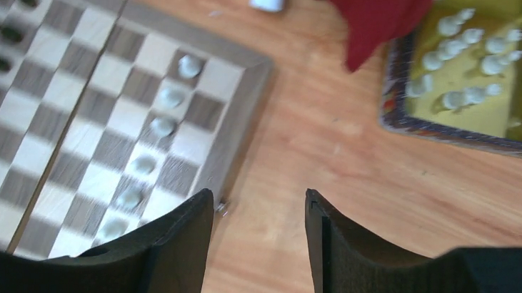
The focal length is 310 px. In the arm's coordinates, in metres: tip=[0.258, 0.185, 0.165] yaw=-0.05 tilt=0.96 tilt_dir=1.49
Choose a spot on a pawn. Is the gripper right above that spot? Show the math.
Pawn: at (190, 65)
Spot straight below the gripper: (257, 192)
Offset right in the image ≈ -0.060 m
Offset up in the image ≈ 0.110 m
Image right, in the arm's axes = (cos(yaw), sin(yaw)) = (cos(-0.05), sin(-0.05)) = (0.999, -0.050)
Image up, in the arm's axes = (-sin(yaw), cos(yaw)) = (0.050, 0.999)
Move = offset right × image right + offset up × image up = -0.060 × (0.999, -0.050) + 0.110 × (0.050, 0.999) = (-0.054, 0.113) m
New position = tip + move = (0.258, 0.185) + (-0.054, 0.113) = (0.204, 0.298) m
Length of the move = √((-0.054)² + 0.113²) = 0.125 m
Lined up (within 0.02 m)? 0.125 ≥ 0.02, so no
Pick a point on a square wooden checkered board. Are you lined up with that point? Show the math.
Square wooden checkered board: at (66, 134)
Spot straight below the gripper: (257, 192)
Offset right in the image ≈ -0.167 m
Offset up in the image ≈ 0.051 m
Image right, in the arm's axes = (cos(yaw), sin(yaw)) = (cos(-0.05), sin(-0.05)) = (0.999, -0.050)
Image up, in the arm's axes = (-sin(yaw), cos(yaw)) = (0.050, 0.999)
Move = offset right × image right + offset up × image up = -0.167 × (0.999, -0.050) + 0.051 × (0.050, 0.999) = (-0.164, 0.059) m
New position = tip + move = (0.258, 0.185) + (-0.164, 0.059) = (0.094, 0.244) m
Length of the move = √((-0.164)² + 0.059²) = 0.174 m
Lined up (within 0.02 m)? 0.174 ≥ 0.02, so no
